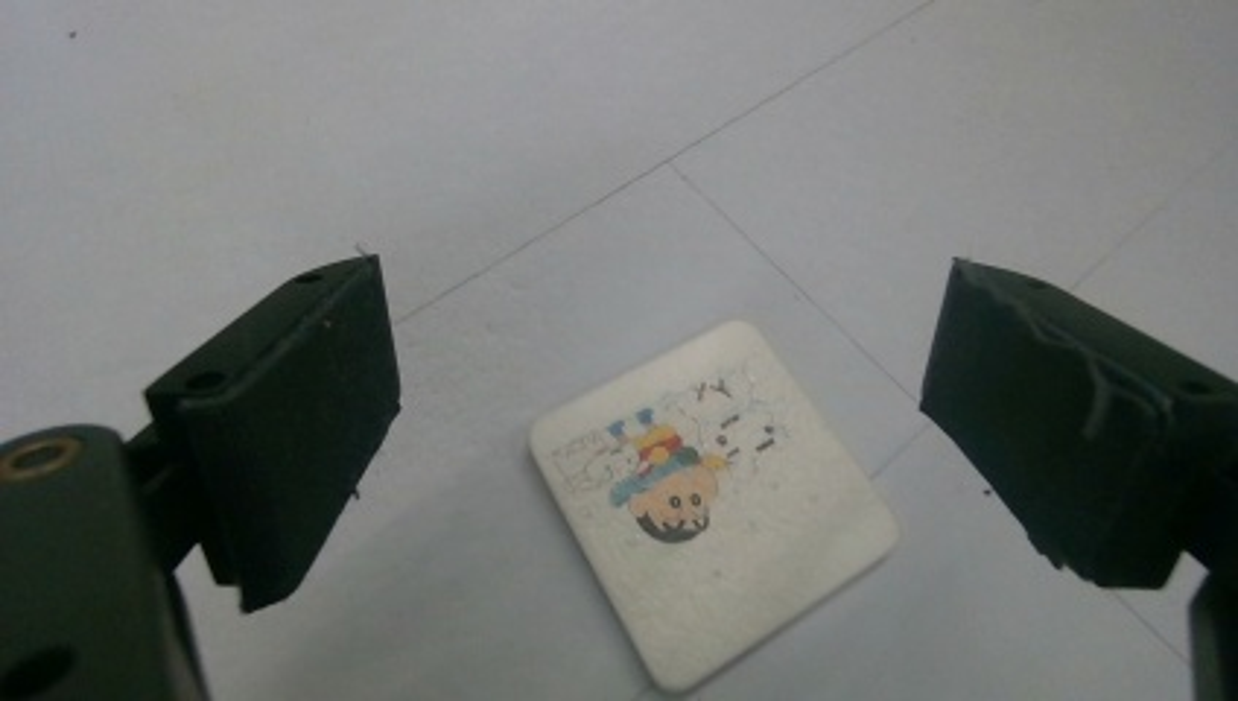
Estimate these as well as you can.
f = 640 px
Measured side to side, is the small white cartoon card at (x=728, y=515) larger than 3 centimetres?
yes
